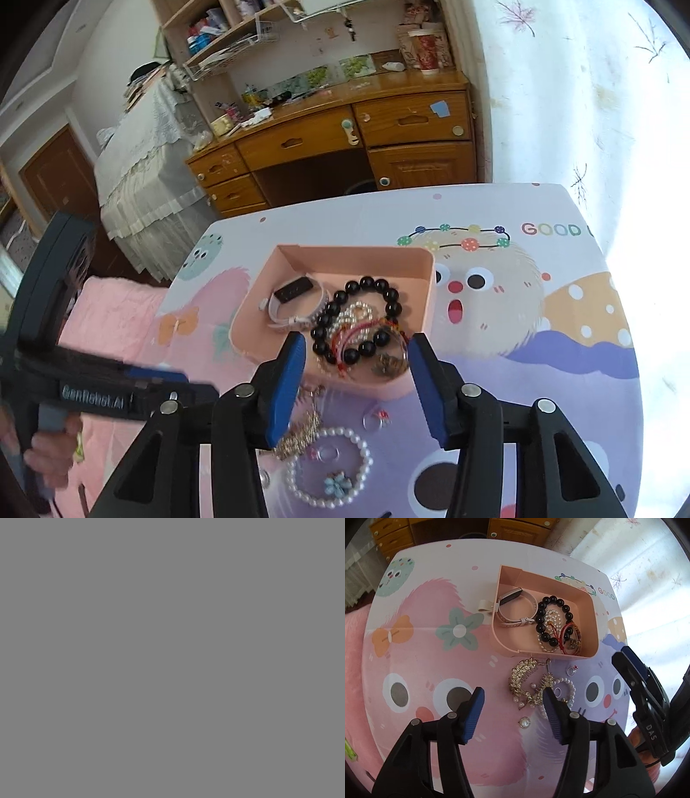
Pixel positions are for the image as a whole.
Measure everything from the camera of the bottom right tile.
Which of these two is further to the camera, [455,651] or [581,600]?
[581,600]

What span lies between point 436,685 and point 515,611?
0.625ft

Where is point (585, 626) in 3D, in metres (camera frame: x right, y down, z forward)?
(0.153, -0.059, 0.249)

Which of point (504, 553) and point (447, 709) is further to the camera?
point (504, 553)

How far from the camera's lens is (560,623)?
9.82 inches

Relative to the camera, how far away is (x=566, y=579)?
28.6 centimetres

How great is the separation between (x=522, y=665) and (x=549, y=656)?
0.049 meters

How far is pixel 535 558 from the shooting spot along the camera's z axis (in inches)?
10.79

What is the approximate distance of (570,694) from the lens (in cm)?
24.4

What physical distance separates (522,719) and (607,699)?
0.774ft

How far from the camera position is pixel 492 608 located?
195mm

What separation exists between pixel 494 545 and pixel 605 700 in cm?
49.0

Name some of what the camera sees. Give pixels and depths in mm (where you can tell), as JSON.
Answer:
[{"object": "ring", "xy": [572, 670]}, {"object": "round table", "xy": [410, 651], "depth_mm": 182}, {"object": "pink tray", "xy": [591, 600], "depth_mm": 230}, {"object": "gold hair comb", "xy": [528, 683], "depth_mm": 226}, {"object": "pearl earring", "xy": [524, 722], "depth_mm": 215}, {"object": "black bead bracelet", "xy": [548, 621]}]

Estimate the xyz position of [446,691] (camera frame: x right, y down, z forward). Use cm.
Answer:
(-11.1, 6.2, 19.1)

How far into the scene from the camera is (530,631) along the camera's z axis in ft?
0.776

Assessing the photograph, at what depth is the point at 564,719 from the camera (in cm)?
7.0

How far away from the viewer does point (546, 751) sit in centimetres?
21.6
